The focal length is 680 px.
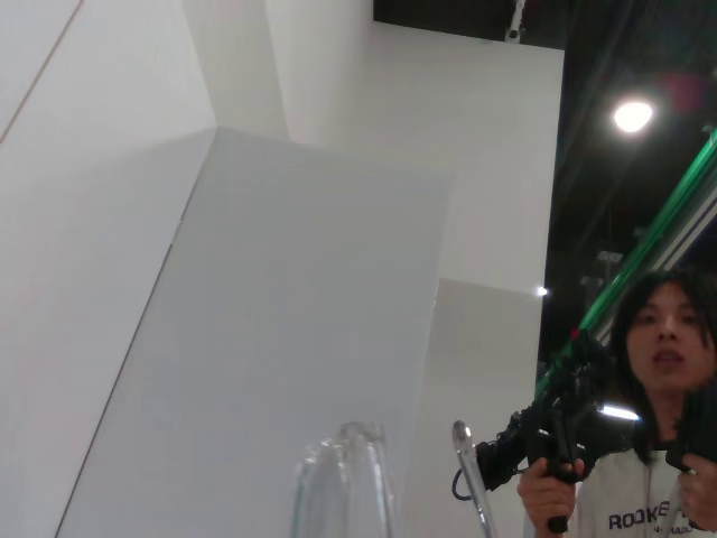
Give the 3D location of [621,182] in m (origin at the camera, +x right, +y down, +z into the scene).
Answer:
(1.599, -0.530, 4.067)

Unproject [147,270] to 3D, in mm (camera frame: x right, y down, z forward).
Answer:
(-279, -1, 939)

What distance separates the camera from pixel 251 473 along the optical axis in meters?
0.85

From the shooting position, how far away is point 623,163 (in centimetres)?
395.3

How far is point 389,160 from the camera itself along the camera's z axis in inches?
94.90

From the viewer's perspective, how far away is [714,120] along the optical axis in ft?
11.59

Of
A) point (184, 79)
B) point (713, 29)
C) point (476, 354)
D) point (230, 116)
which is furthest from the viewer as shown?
point (713, 29)

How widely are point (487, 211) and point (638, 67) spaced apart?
1729 millimetres

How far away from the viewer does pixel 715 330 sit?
110.1 cm

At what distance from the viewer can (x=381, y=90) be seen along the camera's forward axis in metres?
2.58

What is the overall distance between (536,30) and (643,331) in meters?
2.56

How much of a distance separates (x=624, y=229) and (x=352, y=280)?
3792mm

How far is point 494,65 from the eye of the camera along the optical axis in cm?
267.2

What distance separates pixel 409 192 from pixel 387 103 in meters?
1.56

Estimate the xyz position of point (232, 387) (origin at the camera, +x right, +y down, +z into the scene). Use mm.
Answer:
(-156, 153, 904)

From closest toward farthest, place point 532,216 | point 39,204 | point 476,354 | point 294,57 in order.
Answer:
point 39,204 < point 294,57 < point 476,354 < point 532,216

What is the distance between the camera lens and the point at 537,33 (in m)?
3.33

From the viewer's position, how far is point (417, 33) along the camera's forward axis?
9.021 ft

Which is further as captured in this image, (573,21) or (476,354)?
(573,21)

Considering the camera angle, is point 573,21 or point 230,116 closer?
point 230,116

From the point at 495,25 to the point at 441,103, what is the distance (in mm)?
905

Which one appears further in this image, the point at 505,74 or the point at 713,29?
the point at 713,29

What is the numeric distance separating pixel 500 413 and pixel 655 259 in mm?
1907
